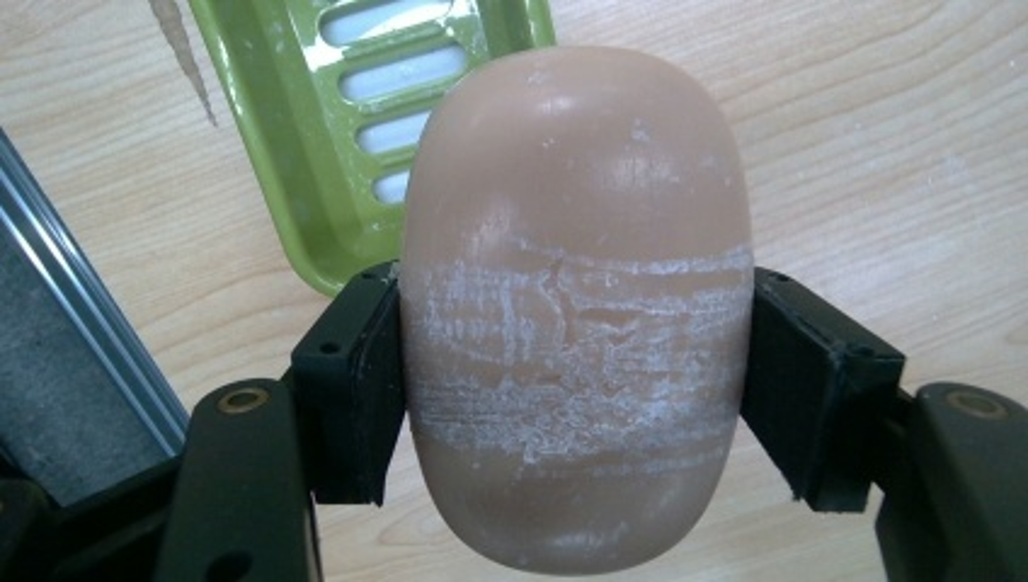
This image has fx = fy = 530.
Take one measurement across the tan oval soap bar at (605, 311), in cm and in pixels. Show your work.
Physical span ~ 5.1 cm
Opposite edges: (403, 311), (747, 311)
Span in the image = 747 - 403 = 344 px
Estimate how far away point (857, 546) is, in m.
0.24
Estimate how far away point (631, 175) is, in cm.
6.6
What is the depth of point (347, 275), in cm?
16.4
